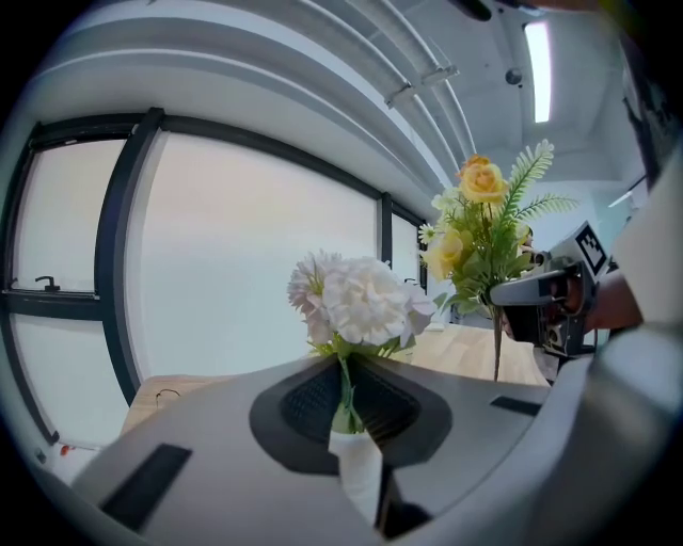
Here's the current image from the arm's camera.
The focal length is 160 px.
- Could you estimate how far point (304, 159) is from the camera? Use metres.
= 0.825
- Is point (388, 198) in front of point (310, 231), as seen from the camera? Return a boolean.
= False
- Which is nearer to the camera, would you say: point (220, 191) or point (487, 220)?
= point (487, 220)
